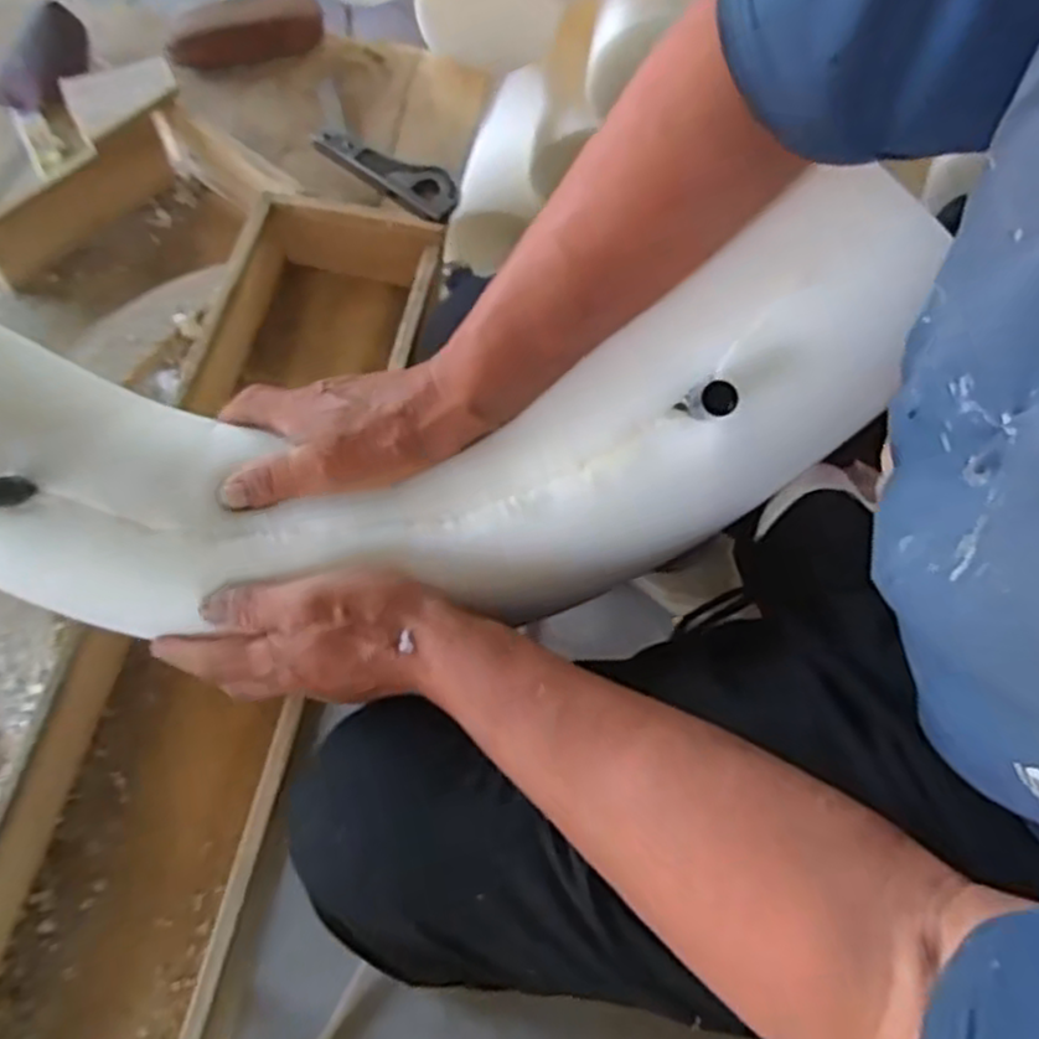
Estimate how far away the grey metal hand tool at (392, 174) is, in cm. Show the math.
Opposite edges: (317, 132), (454, 208)
True size parallel to the image plane ≈ 14.5 cm
Size in pixels = √((454 − 317)² + (208 − 132)²) = 157 px
Focal length ≈ 860 px
Distance = focal length × true size ÷ size in pixels = 860 × 14.5 ÷ 157 = 79.4 cm
